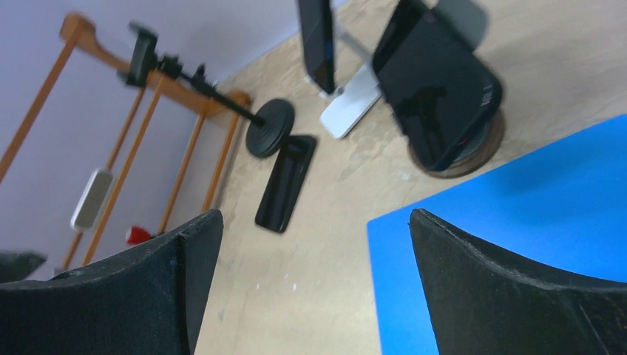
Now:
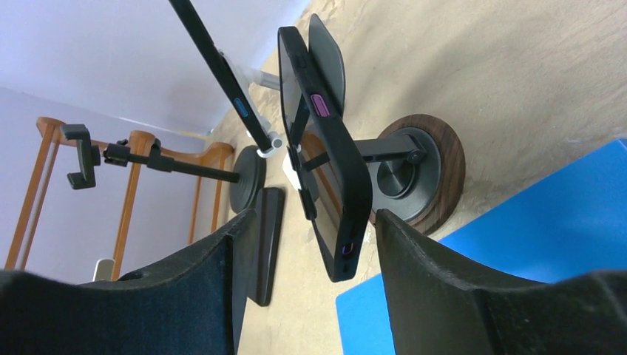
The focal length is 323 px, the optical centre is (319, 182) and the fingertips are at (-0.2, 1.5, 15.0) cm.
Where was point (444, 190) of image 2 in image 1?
[488, 143]
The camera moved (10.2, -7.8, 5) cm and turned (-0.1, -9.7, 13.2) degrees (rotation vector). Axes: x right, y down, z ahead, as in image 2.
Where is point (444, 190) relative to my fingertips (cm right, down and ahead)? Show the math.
Same point in image 1: (488, 143)
Lens distortion: small
Without the rotation = (488, 143) rotated by (0.1, 9.7, -13.2) degrees = (549, 90)
Shift in x = 549 − 444 = 105 px
Pixels from centre = 549 − 319 = 230 px
Depth = (focal length × move right − pixels from centre × move ahead) / shift = (323 × 10.2 − 230 × 5) / 105 = (3294.6 − 1150) / 105 = 2144.6 / 105 = 20.4 cm
Right of the camera = (x − centre x) × depth / focal length = (444 − 319) × 20.4 / 323 = 7.9 cm
Down from the camera = (y − centre y) × depth / focal length = (190 − 182) × 20.4 / 323 = 0.5 cm
Offset = (right, down, depth) − fingertips = (7.9, 0.5, 20.4) − (-0.2, 1.5, 15.0) = (8.1, -1.0, 5.4) cm
Between the fingers? no
